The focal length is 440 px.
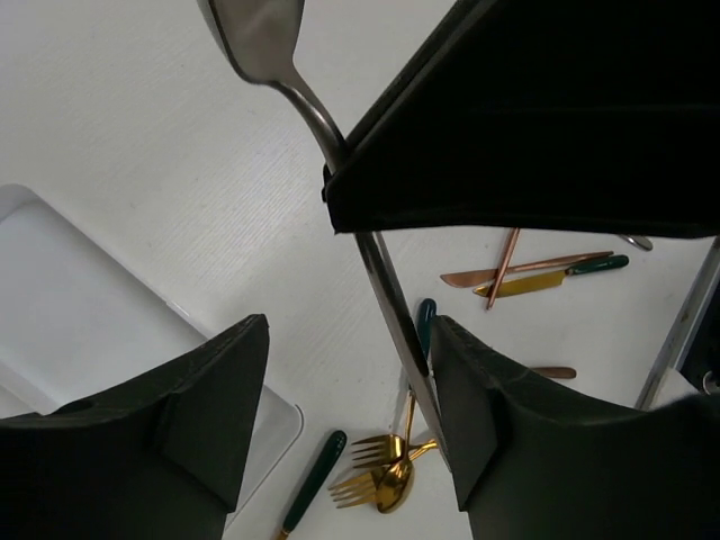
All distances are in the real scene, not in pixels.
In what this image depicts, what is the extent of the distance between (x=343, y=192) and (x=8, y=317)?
32.4cm

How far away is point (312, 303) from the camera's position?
376 millimetres

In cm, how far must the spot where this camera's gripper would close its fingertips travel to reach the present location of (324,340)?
23.0

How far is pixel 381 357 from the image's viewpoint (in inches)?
15.27

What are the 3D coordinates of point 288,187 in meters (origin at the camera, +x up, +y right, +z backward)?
(0.078, -0.065, -0.384)

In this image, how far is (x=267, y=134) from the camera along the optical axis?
385 millimetres

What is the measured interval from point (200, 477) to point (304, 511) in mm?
293

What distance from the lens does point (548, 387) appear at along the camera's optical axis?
84mm

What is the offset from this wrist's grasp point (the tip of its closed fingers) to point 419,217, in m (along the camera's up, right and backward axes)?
(0.029, 0.018, 0.053)

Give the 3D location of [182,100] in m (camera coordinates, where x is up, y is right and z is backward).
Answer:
(0.147, -0.151, -0.367)

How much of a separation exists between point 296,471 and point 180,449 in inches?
11.83

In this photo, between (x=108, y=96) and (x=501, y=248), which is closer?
(x=108, y=96)

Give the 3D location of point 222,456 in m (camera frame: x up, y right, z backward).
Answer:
(-0.042, -0.033, -0.101)

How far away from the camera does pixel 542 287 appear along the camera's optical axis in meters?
0.45

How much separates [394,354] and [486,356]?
294 mm

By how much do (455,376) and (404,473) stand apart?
0.30 metres

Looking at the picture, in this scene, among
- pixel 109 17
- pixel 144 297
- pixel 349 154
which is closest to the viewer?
pixel 349 154

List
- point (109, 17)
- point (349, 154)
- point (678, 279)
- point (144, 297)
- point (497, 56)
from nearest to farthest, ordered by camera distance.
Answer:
1. point (497, 56)
2. point (349, 154)
3. point (144, 297)
4. point (109, 17)
5. point (678, 279)

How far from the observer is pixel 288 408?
13.89 inches

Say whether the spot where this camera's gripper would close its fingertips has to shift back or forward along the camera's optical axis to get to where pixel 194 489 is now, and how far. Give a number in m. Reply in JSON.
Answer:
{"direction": "back", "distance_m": 0.064}

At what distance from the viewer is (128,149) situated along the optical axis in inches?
13.69

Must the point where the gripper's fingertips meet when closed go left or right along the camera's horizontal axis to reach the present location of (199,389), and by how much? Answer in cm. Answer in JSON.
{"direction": "left", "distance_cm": 2.7}

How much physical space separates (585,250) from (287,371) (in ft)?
1.12

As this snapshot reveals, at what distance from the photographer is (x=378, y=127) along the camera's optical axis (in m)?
0.09

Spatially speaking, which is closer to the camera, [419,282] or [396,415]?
[396,415]

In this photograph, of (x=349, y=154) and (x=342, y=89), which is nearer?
(x=349, y=154)

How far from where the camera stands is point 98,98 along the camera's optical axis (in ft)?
1.14
